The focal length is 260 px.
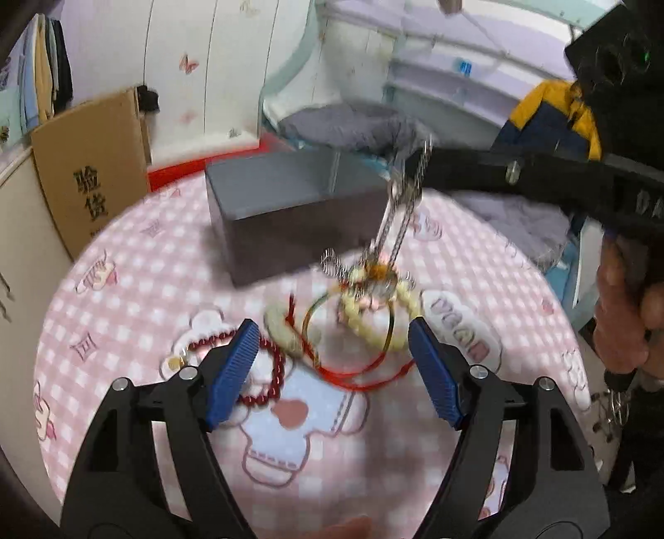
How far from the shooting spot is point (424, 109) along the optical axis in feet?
5.748

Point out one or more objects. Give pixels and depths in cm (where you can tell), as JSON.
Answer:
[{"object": "pink checked tablecloth", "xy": [125, 311], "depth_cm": 14.7}, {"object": "cream bead bracelet", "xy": [380, 319]}, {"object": "dark red bead bracelet", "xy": [266, 373]}, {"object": "silver metal chain", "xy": [400, 238]}]

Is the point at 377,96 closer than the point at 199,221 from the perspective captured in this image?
No

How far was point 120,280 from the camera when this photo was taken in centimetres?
16.5

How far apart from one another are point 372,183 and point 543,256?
0.798 m

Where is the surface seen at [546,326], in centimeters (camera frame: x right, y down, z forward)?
(23.3, 7.8, 20.2)

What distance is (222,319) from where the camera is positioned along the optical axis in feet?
0.545

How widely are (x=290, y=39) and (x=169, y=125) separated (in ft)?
3.116

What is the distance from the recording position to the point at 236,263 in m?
0.170

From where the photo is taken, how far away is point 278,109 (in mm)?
1410

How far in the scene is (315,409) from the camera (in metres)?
0.132

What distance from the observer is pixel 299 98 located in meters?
1.572

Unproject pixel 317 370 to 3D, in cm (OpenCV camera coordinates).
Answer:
(-1.1, 7.2, 15.2)

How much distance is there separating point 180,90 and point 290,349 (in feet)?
5.356

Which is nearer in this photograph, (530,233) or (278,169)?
(278,169)

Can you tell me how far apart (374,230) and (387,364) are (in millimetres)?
122

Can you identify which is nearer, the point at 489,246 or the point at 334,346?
the point at 334,346

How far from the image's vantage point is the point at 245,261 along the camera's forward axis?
6.79 inches
